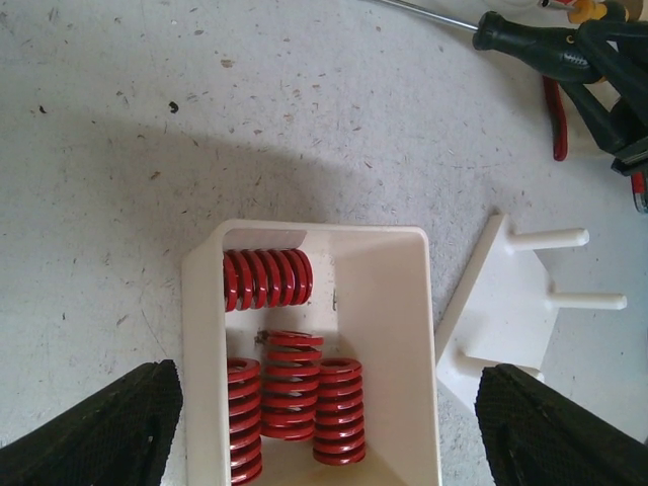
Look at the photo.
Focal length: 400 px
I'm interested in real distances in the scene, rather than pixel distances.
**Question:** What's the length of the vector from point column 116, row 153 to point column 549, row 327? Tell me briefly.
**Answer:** About 37.8 cm.

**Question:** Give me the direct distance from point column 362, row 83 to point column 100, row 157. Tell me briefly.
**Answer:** Roughly 17.9 cm.

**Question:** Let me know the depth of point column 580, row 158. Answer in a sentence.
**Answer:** Its depth is about 46.4 cm.

